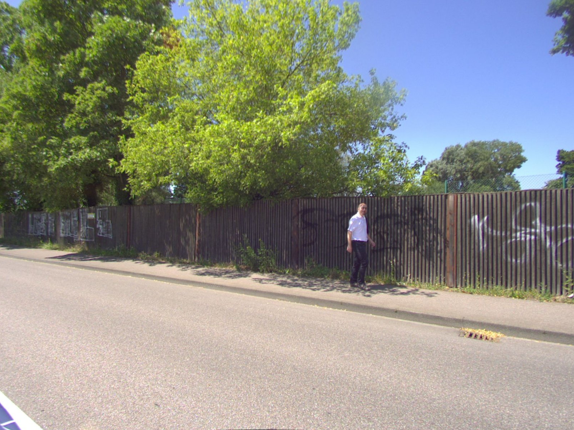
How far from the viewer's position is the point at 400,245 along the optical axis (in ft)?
28.3

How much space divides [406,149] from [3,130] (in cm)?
1460

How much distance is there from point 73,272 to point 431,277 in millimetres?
10386

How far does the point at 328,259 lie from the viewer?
9656 mm

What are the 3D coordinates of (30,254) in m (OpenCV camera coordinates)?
(-11.81, 1.75, 15.70)

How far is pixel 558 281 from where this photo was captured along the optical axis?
7115 millimetres

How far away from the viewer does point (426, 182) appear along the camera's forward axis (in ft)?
27.8

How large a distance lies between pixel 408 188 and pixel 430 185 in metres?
1.00

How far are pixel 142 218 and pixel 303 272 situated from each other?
25.4ft

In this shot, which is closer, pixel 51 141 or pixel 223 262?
pixel 223 262

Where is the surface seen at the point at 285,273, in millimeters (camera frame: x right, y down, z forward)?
(-58, 1547, 9761)

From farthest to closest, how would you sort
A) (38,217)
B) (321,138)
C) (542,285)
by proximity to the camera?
(38,217)
(321,138)
(542,285)

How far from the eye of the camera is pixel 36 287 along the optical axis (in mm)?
8306

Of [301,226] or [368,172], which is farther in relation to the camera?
[301,226]

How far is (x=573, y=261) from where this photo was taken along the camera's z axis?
699 centimetres

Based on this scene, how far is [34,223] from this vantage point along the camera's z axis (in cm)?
2014

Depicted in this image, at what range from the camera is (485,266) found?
25.4 ft

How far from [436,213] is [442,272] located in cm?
128

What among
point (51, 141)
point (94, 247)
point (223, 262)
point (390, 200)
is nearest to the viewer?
point (390, 200)

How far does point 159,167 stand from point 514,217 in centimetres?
826

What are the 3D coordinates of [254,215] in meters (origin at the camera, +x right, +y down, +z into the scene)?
(-1.01, 0.02, 11.01)

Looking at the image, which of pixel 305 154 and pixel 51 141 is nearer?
pixel 305 154

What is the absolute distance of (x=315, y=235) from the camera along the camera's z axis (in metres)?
9.83
